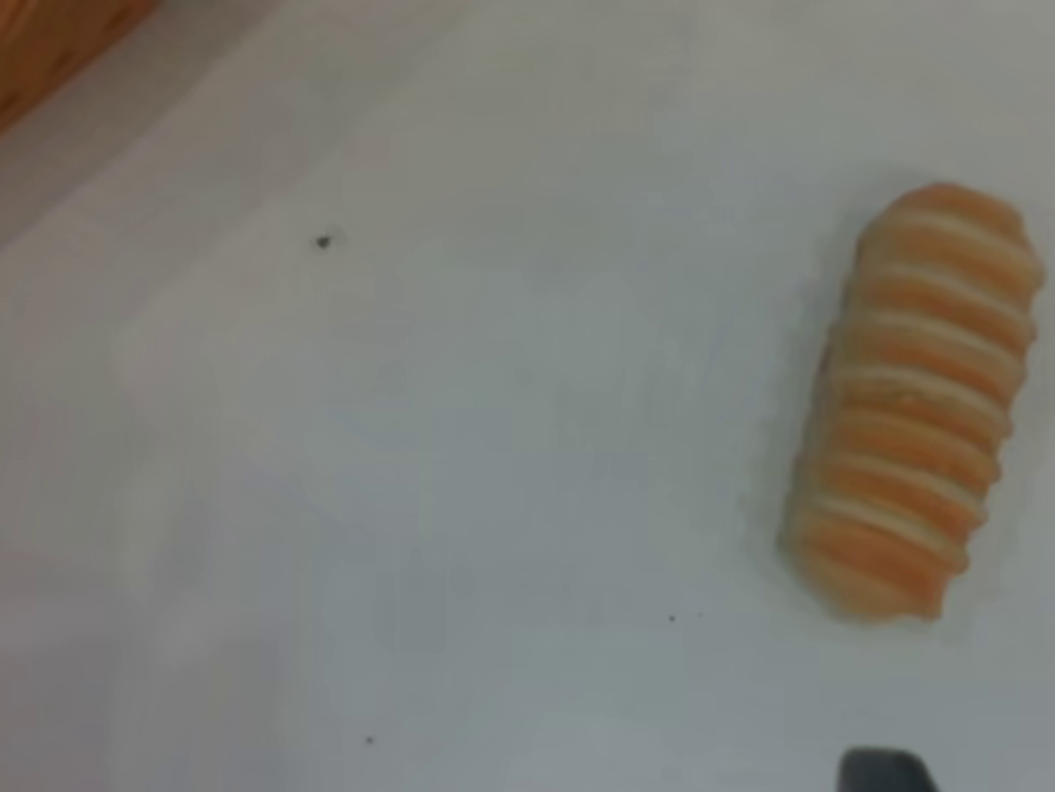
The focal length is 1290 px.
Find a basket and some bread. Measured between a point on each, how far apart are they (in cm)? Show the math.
Basket: pixel (32, 56), depth ≈ 41.8 cm
Bread: pixel (915, 405), depth ≈ 39.7 cm
Gap across the image ≈ 30.1 cm
Depth gap = 41.8 − 39.7 = 2.1 cm
Distance = √(gap across the image² + depth gap²) = √(30.1² + 2.1²) = 30.2 cm
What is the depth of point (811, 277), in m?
0.45
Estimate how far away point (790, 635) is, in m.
0.42
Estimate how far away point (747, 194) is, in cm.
46.0
